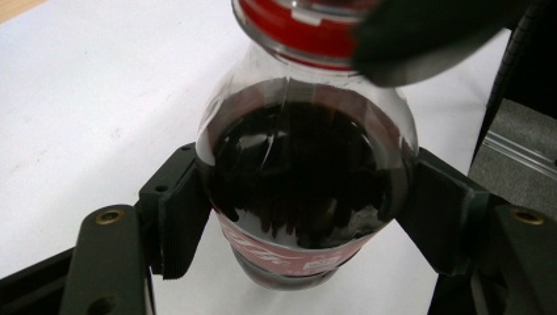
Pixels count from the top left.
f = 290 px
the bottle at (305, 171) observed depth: 2.8 in.
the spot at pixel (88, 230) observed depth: 2.5 in.
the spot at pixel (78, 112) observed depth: 10.1 in.
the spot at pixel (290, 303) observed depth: 7.4 in.
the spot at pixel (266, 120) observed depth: 2.8 in.
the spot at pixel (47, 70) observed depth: 11.1 in.
